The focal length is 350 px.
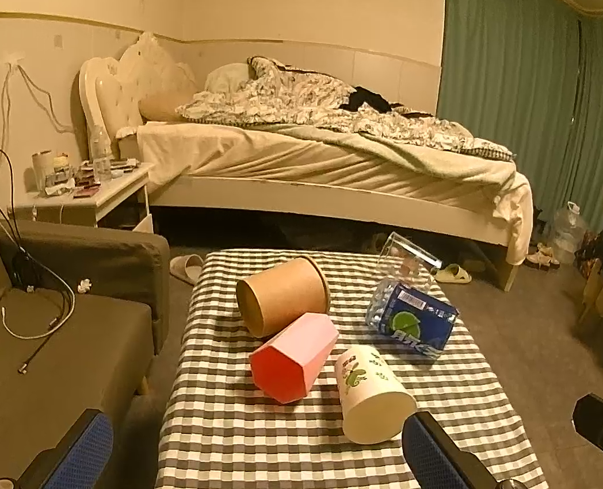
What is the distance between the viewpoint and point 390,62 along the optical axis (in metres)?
2.61

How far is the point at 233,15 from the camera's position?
2.43m

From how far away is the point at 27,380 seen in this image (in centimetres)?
50.1

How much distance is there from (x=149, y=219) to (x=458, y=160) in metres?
1.37

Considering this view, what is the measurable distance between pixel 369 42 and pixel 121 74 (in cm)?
196.3

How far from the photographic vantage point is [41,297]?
0.73 meters

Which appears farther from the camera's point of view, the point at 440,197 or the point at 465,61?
the point at 465,61

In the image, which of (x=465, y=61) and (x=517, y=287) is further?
(x=465, y=61)

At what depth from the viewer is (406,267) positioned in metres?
0.59

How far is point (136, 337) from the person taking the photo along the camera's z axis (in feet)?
2.35

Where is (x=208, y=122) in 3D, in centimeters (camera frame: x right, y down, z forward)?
(-39.8, -56.6, 150.3)

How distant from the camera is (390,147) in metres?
1.44

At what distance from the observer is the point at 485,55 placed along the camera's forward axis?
8.349ft

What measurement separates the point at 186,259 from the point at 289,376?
1.24 metres

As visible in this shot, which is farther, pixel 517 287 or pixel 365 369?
pixel 517 287

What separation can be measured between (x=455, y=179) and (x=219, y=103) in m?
1.12

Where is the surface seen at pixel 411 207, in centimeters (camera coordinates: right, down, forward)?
(48.5, -17.4, 151.1)

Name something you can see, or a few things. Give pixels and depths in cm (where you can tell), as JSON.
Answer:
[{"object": "brown paper cup", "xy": [283, 296], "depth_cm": 39.3}, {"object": "white cup", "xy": [371, 393], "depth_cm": 27.7}, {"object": "blue wrapped pack", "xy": [412, 318], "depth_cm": 40.7}, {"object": "pink cup", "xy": [296, 357], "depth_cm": 31.2}, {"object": "clear cup", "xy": [404, 259]}]
